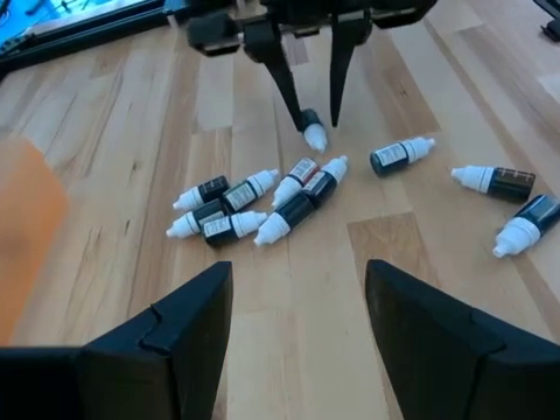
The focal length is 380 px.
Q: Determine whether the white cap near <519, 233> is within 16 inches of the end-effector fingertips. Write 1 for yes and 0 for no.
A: 1
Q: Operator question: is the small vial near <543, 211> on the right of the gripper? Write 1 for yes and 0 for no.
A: 1
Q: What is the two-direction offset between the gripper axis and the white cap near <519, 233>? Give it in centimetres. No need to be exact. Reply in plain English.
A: In gripper coordinates, pointing the fingers straight at the white cap near <519, 233> calls for a shift of 14 centimetres right and 3 centimetres down.
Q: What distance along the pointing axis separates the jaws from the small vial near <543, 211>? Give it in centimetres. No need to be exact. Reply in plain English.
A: The forward distance from the fingertips along the approach axis to the small vial near <543, 211> is 11 centimetres.
